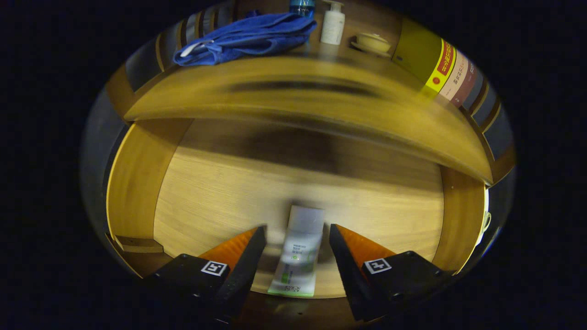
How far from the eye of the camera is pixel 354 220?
0.16 metres

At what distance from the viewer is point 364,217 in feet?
0.54
